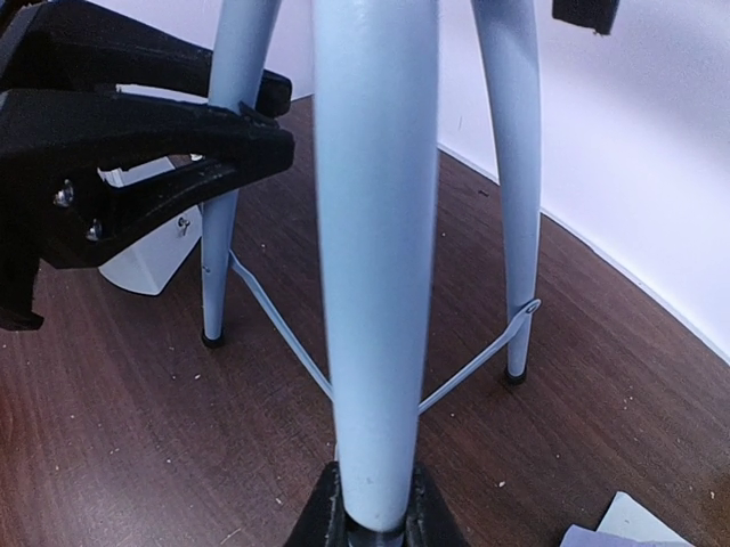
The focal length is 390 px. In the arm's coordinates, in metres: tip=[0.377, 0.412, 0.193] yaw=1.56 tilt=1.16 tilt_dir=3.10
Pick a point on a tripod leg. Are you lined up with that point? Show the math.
Tripod leg: pixel (376, 48)
Going straight down, the gripper lands at: (377, 478)
Error right in the image: about -0.006 m
Error up in the image: about 0.020 m
Image right, in the arm's axes = (cos(yaw), sin(yaw)) = (cos(1.56), sin(1.56)) = (0.011, 1.000)
Image up, in the arm's axes = (-sin(yaw), cos(yaw)) = (-1.000, 0.011)
Move = error right * image right + error up * image up = -0.006 * (0.011, 1.000) + 0.020 * (-1.000, 0.011) = (-0.020, -0.006) m
Goal = tip + move = (0.377, 0.412) + (-0.020, -0.006) = (0.357, 0.406) m
Length of the move = sqrt((-0.020)^2 + (-0.006)^2) = 0.021 m
Lined up (within 0.02 m)? 0.021 >= 0.02, so no
